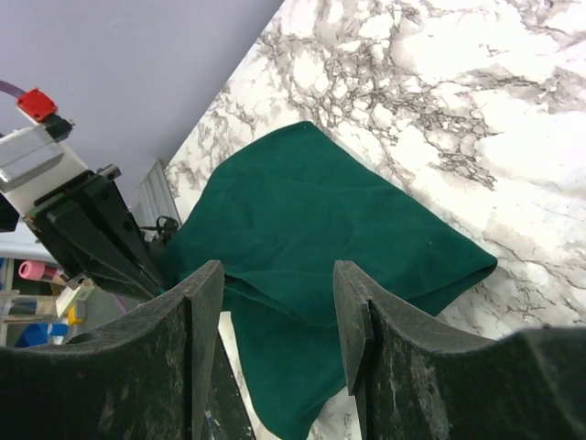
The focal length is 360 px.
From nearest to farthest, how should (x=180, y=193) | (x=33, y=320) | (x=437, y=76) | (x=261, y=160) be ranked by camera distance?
(x=437, y=76)
(x=261, y=160)
(x=180, y=193)
(x=33, y=320)

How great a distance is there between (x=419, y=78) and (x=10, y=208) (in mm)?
450

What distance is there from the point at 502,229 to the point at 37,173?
0.374 m

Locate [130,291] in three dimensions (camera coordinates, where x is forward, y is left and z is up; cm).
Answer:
(32.4, 14.8, -6.3)

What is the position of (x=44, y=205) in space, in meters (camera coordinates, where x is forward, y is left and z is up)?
(0.271, 0.190, 0.012)

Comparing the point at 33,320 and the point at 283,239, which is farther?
the point at 33,320

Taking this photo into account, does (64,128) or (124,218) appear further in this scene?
(124,218)

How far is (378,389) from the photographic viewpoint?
79 mm

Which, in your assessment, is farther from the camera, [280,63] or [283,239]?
[280,63]

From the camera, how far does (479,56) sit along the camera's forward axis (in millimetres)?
376

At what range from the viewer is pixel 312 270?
1.273 feet

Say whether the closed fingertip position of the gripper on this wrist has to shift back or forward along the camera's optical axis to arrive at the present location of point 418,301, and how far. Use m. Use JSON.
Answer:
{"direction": "forward", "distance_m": 0.158}

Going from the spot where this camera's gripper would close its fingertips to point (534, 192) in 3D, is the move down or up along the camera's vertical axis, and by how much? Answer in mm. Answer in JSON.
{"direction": "up", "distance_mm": 43}

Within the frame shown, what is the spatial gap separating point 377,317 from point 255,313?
0.312 m

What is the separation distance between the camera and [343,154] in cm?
45.2

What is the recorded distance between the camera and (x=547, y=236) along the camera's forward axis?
0.291 m

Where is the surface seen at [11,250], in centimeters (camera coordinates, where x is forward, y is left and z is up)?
(52.8, 42.0, -4.3)

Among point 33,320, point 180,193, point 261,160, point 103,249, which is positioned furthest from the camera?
point 33,320

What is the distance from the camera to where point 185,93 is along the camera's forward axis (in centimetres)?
74.3

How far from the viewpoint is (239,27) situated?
69.9cm

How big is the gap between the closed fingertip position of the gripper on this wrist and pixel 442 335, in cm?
8.7

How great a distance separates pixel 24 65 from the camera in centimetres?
60.0

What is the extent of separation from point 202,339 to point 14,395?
73 millimetres

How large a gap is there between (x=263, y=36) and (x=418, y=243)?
21.40 inches

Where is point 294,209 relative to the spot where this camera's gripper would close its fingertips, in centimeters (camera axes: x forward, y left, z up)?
(29.7, -0.6, 3.3)

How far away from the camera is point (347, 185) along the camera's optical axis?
1.391ft

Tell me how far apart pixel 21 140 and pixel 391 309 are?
0.842 feet
